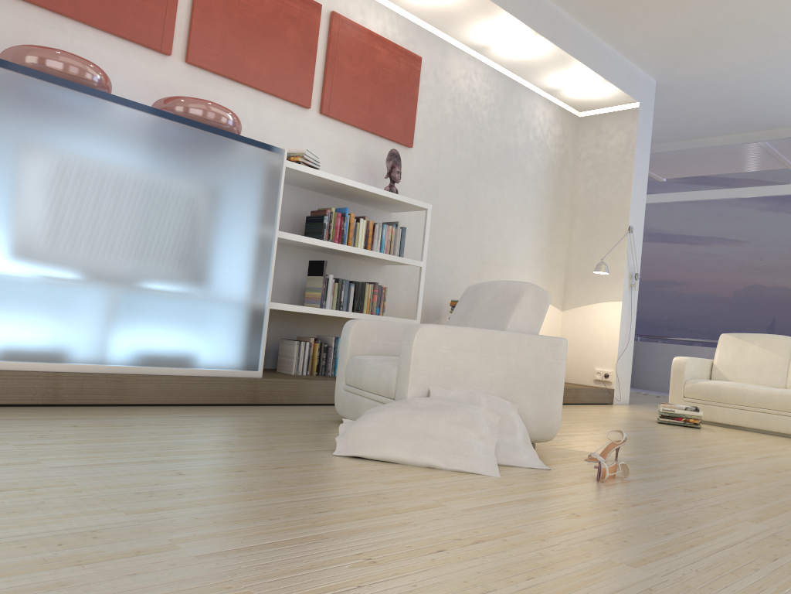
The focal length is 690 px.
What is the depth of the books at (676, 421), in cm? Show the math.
Edges: (657, 418), (700, 424)
True size ≈ 35.5 cm
Size in pixels = √((700 - 657)² + (424 - 418)²) = 43 px
Distance from the camera = focal length · true size / size in pixels = 690 · 35.5 / 43 = 569.7 cm
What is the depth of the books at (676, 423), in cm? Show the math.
Edges: (657, 418), (700, 424)
True size ≈ 35.8 cm
Size in pixels = √((700 - 657)² + (424 - 418)²) = 43 px
Distance from the camera = focal length · true size / size in pixels = 690 · 35.8 / 43 = 574.5 cm
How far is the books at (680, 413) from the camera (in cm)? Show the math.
Edges: (658, 411), (702, 413)
True size ≈ 36.5 cm
Size in pixels = √((702 - 658)² + (413 - 411)²) = 44 px
Distance from the camera = focal length · true size / size in pixels = 690 · 36.5 / 44 = 572.4 cm
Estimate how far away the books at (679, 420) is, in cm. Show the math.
Edges: (658, 418), (700, 422)
True size ≈ 35.2 cm
Size in pixels = √((700 - 658)² + (422 - 418)²) = 42 px
Distance from the camera = focal length · true size / size in pixels = 690 · 35.2 / 42 = 578.3 cm
